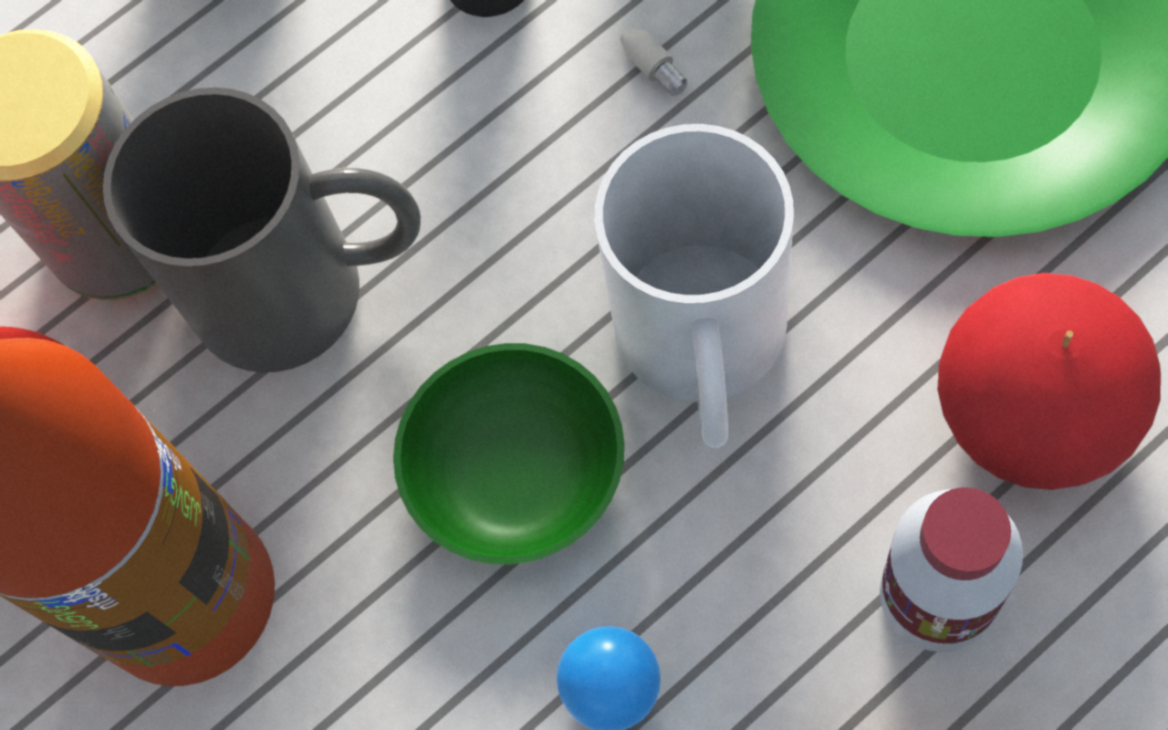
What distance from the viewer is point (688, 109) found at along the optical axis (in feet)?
2.538

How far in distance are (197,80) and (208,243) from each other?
9.0 centimetres

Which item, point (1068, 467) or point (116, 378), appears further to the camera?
point (116, 378)

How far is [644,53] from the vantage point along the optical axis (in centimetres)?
77.1

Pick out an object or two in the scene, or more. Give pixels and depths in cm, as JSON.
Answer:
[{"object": "plug", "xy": [652, 59], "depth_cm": 76.9}, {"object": "mug", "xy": [697, 243], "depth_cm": 74.3}]

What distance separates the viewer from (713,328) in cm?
63.7

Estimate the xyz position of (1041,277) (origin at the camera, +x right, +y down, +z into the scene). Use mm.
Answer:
(175, -33, 662)

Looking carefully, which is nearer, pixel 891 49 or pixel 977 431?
pixel 977 431

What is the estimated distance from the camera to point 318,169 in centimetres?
77.9

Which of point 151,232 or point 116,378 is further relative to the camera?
point 116,378

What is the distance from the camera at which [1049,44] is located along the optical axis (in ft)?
2.511

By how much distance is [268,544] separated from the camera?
2.352 ft

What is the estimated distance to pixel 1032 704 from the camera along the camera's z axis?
66.7 centimetres

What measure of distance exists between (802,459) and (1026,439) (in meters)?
0.102

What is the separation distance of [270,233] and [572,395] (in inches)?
5.71

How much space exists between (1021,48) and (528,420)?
274 millimetres

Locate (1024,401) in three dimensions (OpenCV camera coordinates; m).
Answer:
(0.162, 0.013, 0.637)

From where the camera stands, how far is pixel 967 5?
77.6cm
